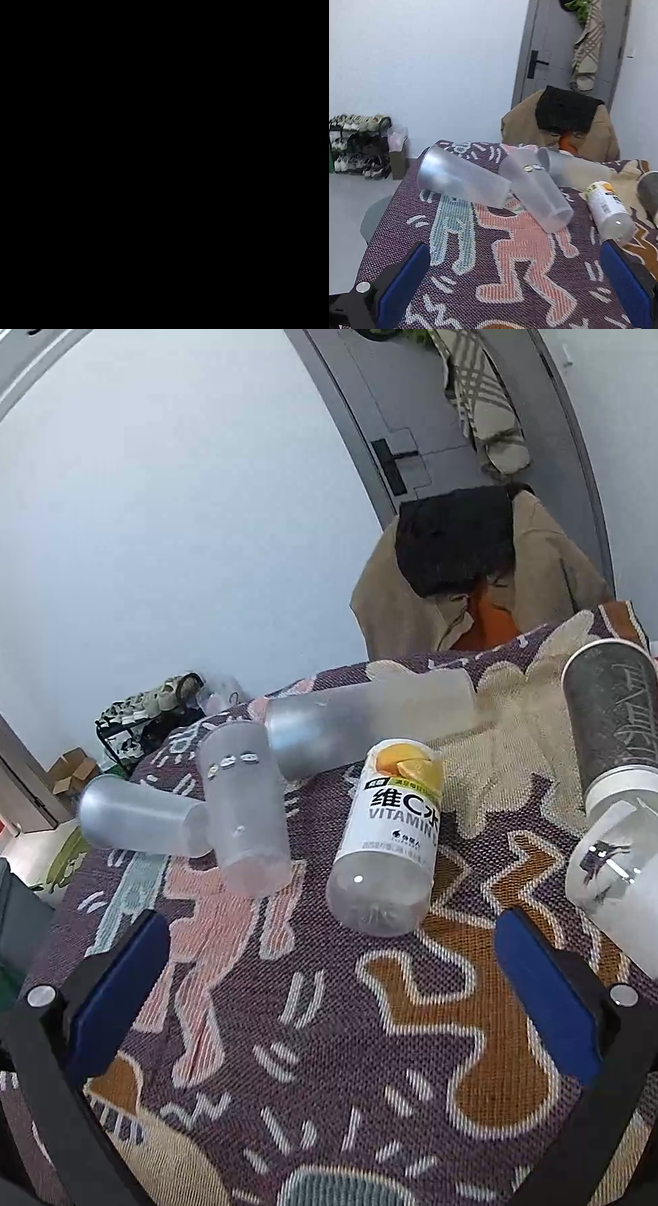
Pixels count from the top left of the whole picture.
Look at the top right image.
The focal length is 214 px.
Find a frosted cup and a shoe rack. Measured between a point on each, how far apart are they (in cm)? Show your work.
Frosted cup: at (462, 181), depth ≈ 34.6 cm
Shoe rack: at (358, 144), depth ≈ 145.6 cm
Offset in the image plane ≈ 129.4 cm
Depth offset = 145.6 − 34.6 = 111.0 cm
Distance = √(offset in the image plane² + depth offset²) = √(129.4² + 111.0²) = 170.5 cm
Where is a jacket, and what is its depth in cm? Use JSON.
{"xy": [563, 123], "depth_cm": 98.4}
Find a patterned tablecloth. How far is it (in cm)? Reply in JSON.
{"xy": [514, 272], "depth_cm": 26.5}
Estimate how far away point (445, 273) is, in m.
0.243
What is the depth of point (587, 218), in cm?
38.8
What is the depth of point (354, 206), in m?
1.284
